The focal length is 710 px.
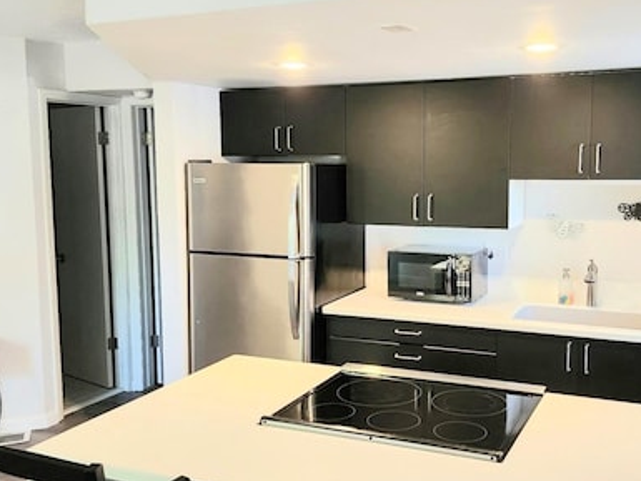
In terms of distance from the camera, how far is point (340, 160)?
4.21 metres

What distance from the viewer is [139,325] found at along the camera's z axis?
5319mm

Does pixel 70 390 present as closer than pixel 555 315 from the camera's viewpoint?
No

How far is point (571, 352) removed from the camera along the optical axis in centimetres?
336

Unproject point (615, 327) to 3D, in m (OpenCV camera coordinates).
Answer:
(1.54, 0.45, 3.62)

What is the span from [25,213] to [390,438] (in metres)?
3.33

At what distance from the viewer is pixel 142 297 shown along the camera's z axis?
5279 millimetres

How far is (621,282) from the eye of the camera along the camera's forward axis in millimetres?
3804

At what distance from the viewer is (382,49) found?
2932 mm

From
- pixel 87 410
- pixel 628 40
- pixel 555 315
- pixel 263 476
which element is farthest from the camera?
pixel 87 410

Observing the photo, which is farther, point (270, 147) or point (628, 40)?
point (270, 147)

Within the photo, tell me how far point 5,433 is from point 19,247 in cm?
117

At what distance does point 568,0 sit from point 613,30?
20.2 inches

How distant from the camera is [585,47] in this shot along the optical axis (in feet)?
9.34

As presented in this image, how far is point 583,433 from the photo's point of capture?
1.95 m

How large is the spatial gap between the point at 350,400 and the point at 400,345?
5.12 feet

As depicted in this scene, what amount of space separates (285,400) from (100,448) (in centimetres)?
59

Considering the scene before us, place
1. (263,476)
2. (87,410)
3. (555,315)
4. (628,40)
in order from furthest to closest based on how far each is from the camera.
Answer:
1. (87,410)
2. (555,315)
3. (628,40)
4. (263,476)

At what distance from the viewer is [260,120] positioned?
14.3 feet

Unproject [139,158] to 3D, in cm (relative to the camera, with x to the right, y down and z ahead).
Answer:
(-128, -58, 515)

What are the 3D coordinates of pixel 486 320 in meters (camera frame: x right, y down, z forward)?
(0.85, 0.41, 3.59)

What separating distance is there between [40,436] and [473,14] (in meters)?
3.76

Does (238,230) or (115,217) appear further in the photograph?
(115,217)
